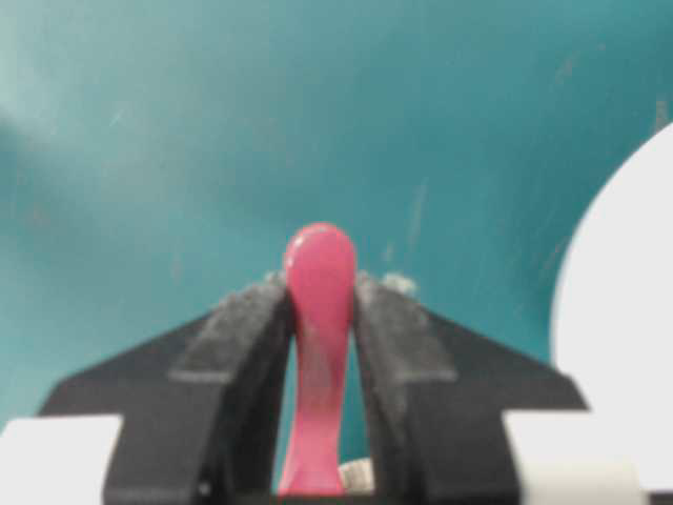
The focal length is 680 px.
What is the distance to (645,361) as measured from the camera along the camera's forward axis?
24.4cm

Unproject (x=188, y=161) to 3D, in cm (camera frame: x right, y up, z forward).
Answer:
(-5.0, 3.5, 24.0)

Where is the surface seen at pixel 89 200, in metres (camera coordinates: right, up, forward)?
(-0.084, 0.021, 0.237)

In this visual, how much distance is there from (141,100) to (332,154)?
2.73 inches

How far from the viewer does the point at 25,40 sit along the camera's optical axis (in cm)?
23.3

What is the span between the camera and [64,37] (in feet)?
0.769

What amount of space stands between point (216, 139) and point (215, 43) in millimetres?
33

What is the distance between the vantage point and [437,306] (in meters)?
0.251

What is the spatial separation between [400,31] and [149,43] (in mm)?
89

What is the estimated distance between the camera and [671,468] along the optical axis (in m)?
0.241

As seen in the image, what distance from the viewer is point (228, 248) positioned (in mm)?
242

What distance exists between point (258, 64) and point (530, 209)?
4.42 inches

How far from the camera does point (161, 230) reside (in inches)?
9.44

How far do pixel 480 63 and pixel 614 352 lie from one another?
114 mm

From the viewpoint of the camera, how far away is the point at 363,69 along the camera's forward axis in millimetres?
245

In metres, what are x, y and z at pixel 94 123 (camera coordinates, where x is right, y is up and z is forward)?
(-0.082, 0.048, 0.237)

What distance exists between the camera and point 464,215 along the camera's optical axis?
251mm

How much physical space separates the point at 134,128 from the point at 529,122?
0.467 feet
